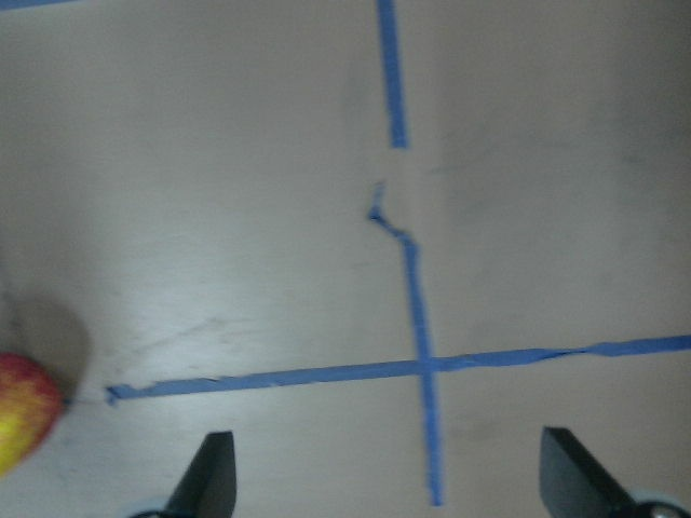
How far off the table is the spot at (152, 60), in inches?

0.0 in.

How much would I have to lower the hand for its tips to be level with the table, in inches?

5.8 in.

